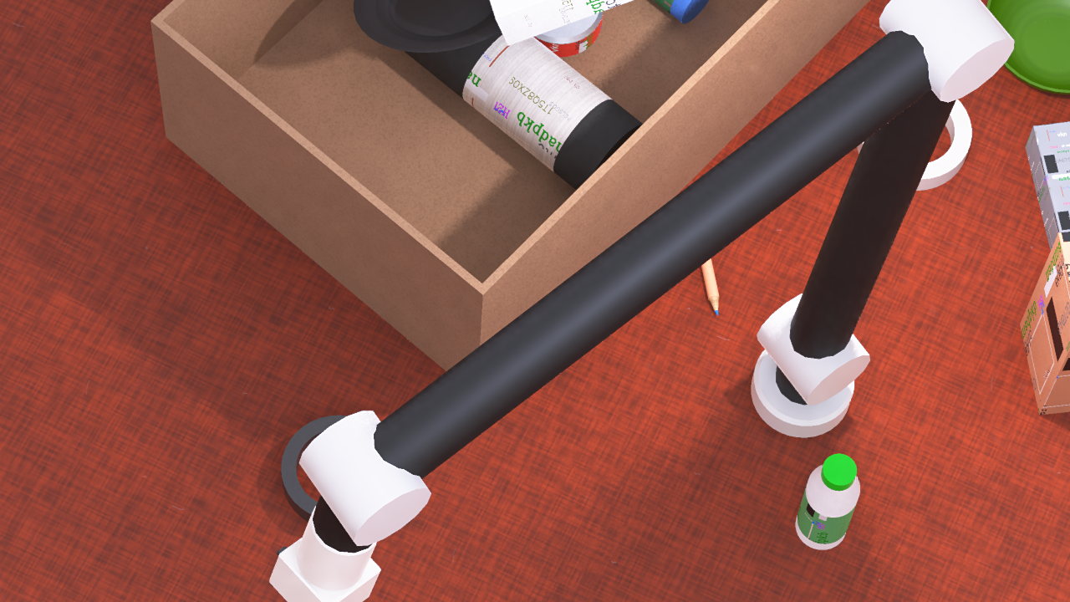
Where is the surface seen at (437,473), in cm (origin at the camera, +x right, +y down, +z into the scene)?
(-8.9, 15.8, 294.4)

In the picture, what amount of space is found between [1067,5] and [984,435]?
18.53 inches

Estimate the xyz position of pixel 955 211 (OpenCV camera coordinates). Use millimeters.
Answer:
(402, -86, 3081)

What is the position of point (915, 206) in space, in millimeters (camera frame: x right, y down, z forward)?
(364, -90, 3081)

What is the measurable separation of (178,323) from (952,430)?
72.5 centimetres

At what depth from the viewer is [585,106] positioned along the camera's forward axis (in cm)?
301.0

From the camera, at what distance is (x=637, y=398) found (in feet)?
9.790

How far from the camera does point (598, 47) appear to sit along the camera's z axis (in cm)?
313.8

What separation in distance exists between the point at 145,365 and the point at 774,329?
583 millimetres

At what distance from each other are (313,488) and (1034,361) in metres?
0.677

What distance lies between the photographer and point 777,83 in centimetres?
310.3

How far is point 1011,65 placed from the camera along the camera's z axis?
3.132 m

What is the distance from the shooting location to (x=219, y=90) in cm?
288.4

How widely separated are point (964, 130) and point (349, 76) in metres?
0.594

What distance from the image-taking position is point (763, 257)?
3.052m

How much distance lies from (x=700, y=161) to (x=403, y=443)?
2.359 feet

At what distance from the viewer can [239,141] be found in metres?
2.942

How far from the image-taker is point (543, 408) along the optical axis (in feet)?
9.763
